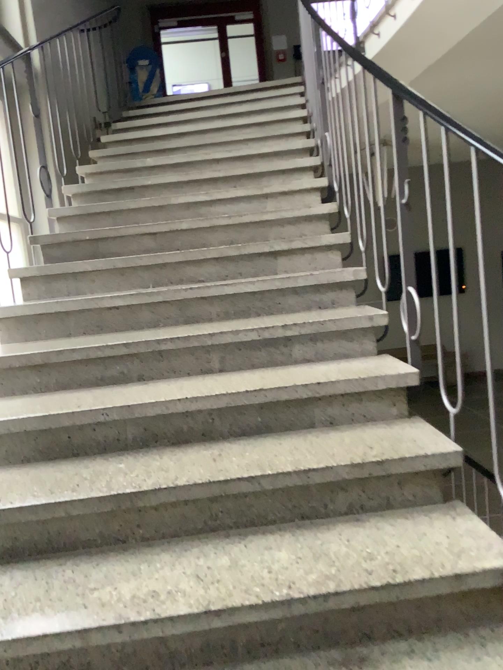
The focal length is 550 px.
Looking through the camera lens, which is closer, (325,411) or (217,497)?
(217,497)

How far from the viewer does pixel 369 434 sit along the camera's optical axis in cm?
168

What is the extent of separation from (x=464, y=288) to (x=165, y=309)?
128cm

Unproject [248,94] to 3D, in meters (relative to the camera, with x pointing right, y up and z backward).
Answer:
(-0.01, 2.07, -4.89)

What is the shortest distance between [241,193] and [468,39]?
1.83 metres

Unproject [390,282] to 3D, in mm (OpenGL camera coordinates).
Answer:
(518, 167, -2049)

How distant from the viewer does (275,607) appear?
119 centimetres

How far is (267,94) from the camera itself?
4.79 m

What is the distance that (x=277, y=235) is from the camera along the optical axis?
280 centimetres

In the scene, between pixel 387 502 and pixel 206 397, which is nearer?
pixel 387 502

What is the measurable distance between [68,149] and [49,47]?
602mm

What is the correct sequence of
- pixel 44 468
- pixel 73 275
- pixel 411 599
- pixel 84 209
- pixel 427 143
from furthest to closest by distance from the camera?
pixel 84 209, pixel 73 275, pixel 44 468, pixel 427 143, pixel 411 599

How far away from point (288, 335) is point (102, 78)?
339cm

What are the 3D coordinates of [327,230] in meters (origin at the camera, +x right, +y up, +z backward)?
(0.39, 0.49, -2.81)

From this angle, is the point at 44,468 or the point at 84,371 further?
the point at 84,371

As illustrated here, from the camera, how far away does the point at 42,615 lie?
120 cm

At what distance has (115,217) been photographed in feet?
10.1

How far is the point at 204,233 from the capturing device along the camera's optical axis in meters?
2.88

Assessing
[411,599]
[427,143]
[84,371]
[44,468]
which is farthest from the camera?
[84,371]

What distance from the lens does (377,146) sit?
81.1 inches

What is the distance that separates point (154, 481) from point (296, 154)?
268 cm

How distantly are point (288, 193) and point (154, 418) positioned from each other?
70.3 inches

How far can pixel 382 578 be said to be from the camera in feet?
3.99
